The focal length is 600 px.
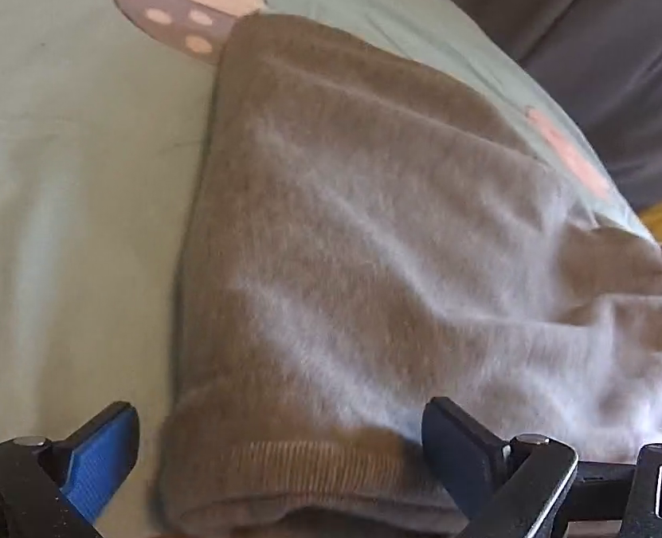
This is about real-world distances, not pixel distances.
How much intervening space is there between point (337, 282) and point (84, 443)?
3.99 inches

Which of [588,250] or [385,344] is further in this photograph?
[588,250]

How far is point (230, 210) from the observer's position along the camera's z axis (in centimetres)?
20.1

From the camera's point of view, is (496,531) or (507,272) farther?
(507,272)

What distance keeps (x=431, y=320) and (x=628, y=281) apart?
176 mm

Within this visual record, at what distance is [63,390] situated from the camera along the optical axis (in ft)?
0.535

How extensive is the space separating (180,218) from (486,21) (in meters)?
1.289

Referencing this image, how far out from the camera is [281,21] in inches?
12.08

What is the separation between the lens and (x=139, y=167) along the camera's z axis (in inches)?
9.27

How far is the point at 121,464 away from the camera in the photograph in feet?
0.402

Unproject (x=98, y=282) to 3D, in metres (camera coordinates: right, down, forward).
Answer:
(-0.078, 0.004, 0.193)

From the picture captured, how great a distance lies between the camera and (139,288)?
7.90 inches

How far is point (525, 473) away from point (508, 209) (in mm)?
202

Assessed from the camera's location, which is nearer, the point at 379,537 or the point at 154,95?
the point at 379,537

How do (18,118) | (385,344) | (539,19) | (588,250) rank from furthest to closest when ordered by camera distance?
(539,19)
(588,250)
(18,118)
(385,344)

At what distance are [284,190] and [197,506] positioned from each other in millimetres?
111

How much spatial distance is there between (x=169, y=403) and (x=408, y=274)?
90mm

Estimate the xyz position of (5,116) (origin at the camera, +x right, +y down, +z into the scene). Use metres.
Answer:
(-0.129, -0.062, 0.212)

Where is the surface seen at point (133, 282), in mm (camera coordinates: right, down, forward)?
(-68, 5, 201)

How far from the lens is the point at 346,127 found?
0.250 meters

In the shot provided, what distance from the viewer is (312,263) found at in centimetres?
19.2

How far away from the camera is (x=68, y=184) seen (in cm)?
20.9

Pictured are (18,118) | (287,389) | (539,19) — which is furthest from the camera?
(539,19)
